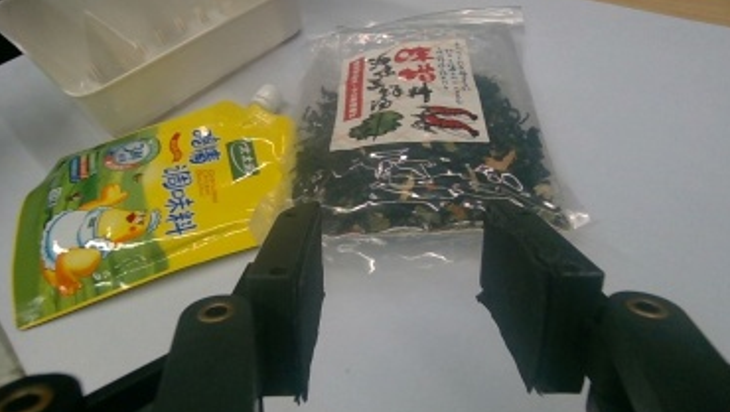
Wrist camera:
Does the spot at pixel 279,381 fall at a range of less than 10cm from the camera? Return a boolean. True
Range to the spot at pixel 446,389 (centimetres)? 20.4
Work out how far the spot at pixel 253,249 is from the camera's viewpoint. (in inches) 10.7
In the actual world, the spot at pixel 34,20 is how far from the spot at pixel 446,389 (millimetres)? 449
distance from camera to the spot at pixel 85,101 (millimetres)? 323
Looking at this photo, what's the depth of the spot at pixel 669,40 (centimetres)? 33.7
